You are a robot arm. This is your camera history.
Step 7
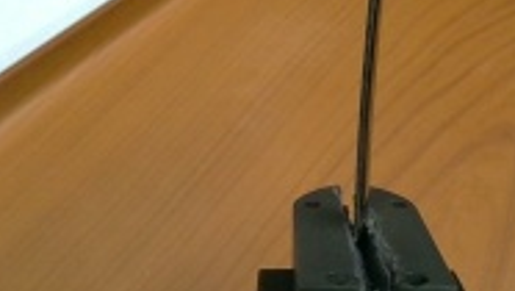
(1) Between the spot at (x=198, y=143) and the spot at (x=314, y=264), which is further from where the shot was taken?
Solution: the spot at (x=198, y=143)
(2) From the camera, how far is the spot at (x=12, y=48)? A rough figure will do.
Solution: about 22 cm
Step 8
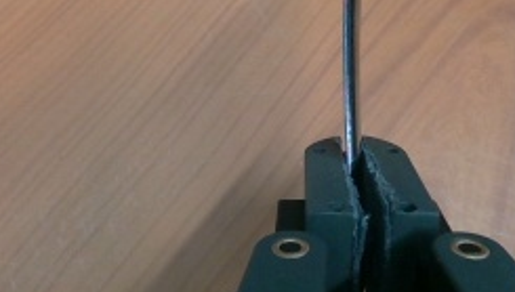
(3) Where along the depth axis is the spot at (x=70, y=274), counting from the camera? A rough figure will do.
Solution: about 11 cm
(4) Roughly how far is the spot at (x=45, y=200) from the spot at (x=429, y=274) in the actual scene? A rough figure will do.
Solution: about 9 cm
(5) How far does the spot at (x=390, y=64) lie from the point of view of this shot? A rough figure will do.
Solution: about 15 cm
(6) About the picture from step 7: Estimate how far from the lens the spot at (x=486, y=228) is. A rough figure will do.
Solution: about 20 cm
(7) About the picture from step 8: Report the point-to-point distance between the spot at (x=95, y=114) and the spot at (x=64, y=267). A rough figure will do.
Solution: about 4 cm
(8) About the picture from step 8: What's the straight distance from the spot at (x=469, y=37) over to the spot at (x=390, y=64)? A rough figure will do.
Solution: about 4 cm
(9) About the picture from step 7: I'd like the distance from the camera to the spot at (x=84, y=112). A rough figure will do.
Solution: about 21 cm
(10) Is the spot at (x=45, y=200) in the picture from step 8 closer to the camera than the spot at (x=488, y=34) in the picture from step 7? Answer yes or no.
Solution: yes
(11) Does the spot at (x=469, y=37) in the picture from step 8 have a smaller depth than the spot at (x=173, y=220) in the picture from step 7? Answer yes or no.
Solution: yes
